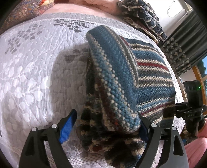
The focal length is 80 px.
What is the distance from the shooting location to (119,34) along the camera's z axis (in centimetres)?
31.2

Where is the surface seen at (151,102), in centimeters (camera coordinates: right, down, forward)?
(8.4, 2.6, 11.7)

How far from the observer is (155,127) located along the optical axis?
0.064 m

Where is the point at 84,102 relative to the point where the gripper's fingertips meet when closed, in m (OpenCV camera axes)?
(-0.034, -0.009, 0.008)

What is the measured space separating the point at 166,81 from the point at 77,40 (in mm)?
266

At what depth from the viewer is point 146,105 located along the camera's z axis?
0.114m

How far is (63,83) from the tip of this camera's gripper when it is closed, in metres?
0.085

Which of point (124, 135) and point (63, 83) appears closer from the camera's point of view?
point (124, 135)

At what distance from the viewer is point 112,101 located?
0.224 ft

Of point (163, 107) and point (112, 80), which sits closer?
point (112, 80)

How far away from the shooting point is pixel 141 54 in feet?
0.518

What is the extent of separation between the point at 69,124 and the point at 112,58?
9.4cm

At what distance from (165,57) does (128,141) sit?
791mm

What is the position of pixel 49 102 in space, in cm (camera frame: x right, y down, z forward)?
(-9.3, 2.5, 11.3)

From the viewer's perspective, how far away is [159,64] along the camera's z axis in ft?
0.515

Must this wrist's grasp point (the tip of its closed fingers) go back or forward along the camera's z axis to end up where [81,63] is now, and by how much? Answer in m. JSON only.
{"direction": "forward", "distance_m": 0.038}

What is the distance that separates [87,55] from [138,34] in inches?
19.33

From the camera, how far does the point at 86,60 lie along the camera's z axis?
17.6 cm

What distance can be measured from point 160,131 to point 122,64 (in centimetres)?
8.4

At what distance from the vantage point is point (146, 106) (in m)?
0.114

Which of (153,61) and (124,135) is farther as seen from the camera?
(153,61)

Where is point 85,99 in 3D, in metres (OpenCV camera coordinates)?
(-0.033, 0.022, 0.140)

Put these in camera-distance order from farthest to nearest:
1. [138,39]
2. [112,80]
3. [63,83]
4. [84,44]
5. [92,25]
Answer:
[138,39] → [92,25] → [84,44] → [63,83] → [112,80]

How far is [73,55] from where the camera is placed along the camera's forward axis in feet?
0.553

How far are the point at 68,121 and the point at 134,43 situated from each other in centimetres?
22.1

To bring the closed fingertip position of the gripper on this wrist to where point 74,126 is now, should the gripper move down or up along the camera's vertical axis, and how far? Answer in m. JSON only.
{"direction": "down", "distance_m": 0.030}

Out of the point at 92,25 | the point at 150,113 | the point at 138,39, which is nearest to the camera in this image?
the point at 150,113
